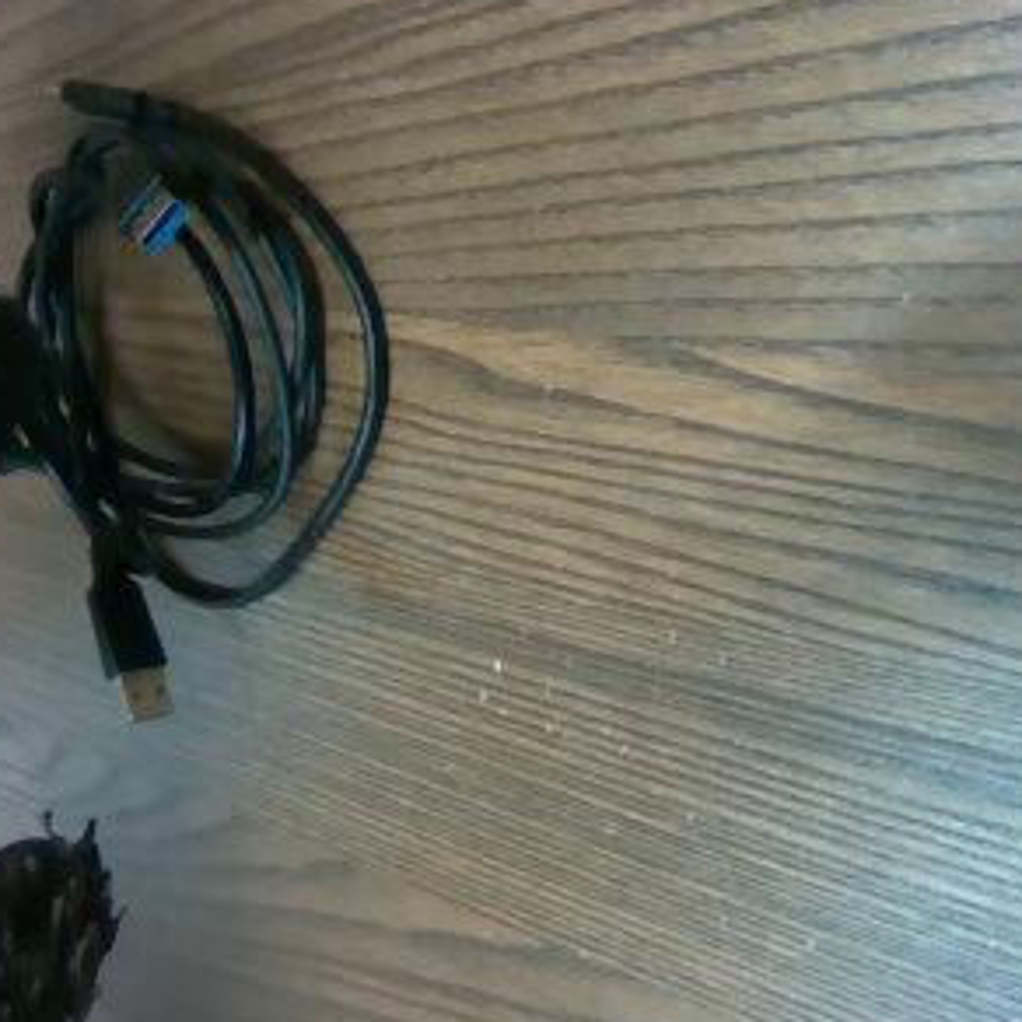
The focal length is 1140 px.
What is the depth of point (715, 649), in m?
0.247
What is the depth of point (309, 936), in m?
0.356
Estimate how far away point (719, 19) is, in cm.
20.9
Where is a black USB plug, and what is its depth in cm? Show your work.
Position in the image: (124, 621)
Edge pixels: (105, 549), (149, 719)
Size in the image = √((149 - 105)² + (719 - 549)²) = 176 px
Real size ≈ 4.8 cm
Depth = focal length · real size / size in the image = 1140 · 4.8 / 176 = 31.1 cm
